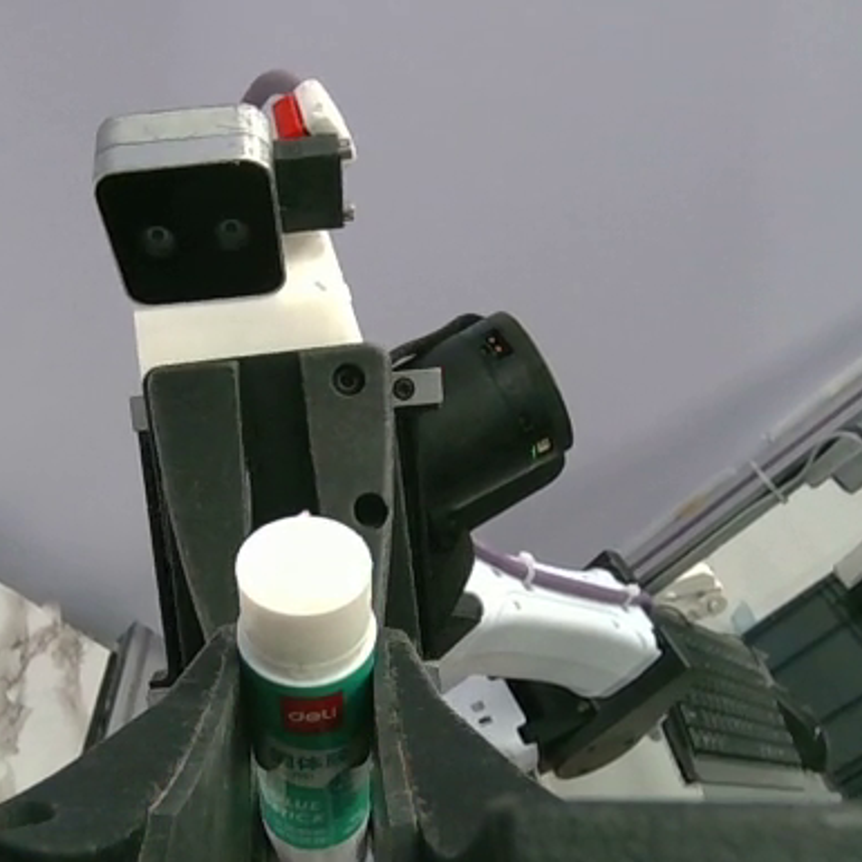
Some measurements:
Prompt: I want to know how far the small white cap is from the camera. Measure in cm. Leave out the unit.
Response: 11.4

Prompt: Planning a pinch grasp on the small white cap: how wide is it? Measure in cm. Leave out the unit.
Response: 1.7

